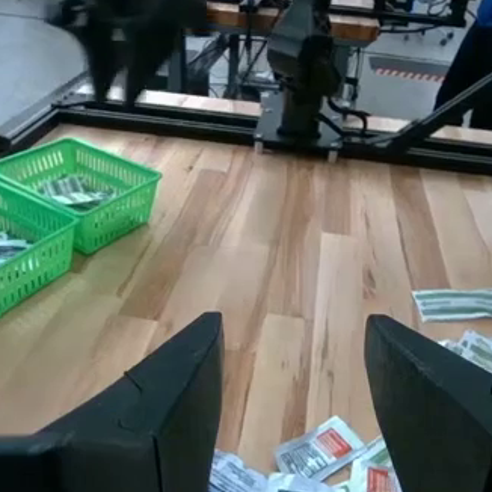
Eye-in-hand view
**Question:** Suppose the robot is aiming for the green-and-white strip packet at (444, 305) but is positioned above the white packet at (313, 455) by mistake. To fix this, should it move right or left?
**Answer:** right

**Question:** If paint floods the photo upward from the bottom, does the green-and-white strip packet at (444, 305) stay clear of it longer than the white packet at (313, 455)?
**Answer:** yes

**Question:** After swapping the positions of the green-and-white strip packet at (444, 305) and the white packet at (313, 455) in an editor, which side of the green-and-white strip packet at (444, 305) is the white packet at (313, 455) on, left or right?
**Answer:** right

**Question:** With image rows numbered from the top starting at zero, is the row number of the white packet at (313, 455) smaller than that of the green-and-white strip packet at (444, 305)?
**Answer:** no

